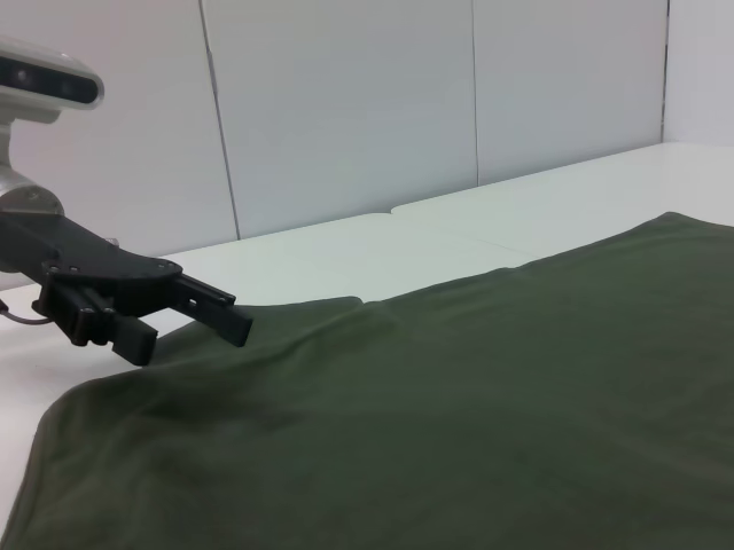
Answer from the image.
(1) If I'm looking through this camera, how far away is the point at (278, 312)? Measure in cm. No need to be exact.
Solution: 63cm
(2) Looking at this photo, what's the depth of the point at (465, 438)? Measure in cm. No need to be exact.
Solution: 40cm
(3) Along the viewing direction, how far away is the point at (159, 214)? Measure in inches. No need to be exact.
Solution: 33in
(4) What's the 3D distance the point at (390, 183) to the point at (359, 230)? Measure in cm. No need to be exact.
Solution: 13cm
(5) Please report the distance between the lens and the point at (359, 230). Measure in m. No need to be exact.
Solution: 0.89m
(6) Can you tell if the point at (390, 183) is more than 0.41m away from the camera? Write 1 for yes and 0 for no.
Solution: 1
